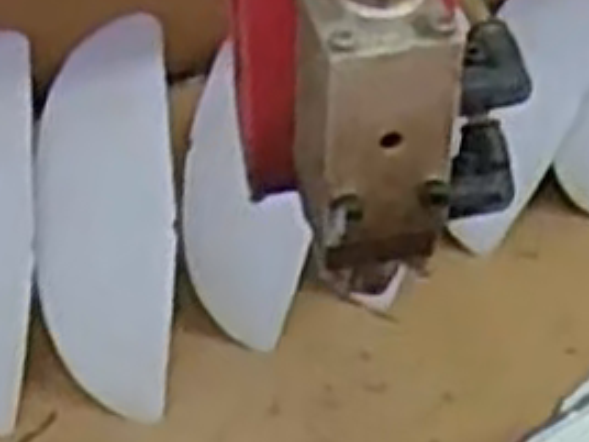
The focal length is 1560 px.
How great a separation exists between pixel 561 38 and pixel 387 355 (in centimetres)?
18.7

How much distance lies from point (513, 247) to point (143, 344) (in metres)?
0.221

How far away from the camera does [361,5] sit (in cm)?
38.1

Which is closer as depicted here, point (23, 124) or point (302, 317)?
point (23, 124)

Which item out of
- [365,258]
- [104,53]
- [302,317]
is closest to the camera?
[365,258]

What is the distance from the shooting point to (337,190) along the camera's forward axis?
1.325 feet

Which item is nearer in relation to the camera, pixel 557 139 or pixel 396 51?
pixel 396 51

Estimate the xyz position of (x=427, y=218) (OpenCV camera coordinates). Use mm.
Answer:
(36, -1, 420)

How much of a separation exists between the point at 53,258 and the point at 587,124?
293mm

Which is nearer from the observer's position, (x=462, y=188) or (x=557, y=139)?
(x=462, y=188)

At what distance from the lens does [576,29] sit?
31.88 inches

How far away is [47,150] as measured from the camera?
73.5 cm

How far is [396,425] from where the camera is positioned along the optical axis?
2.510ft

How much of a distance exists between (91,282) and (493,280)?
22.4cm

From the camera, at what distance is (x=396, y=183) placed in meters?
0.410

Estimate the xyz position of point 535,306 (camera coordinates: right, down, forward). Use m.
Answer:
(0.127, 0.045, 0.828)

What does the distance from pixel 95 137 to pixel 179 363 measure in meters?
0.135

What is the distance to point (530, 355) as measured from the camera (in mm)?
805

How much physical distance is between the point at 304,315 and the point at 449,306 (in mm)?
77

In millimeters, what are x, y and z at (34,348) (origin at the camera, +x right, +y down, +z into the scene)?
(-130, 64, 774)

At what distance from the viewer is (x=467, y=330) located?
81.7cm

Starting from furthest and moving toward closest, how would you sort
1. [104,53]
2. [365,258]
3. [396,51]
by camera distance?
[104,53] > [365,258] > [396,51]

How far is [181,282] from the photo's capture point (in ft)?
2.613
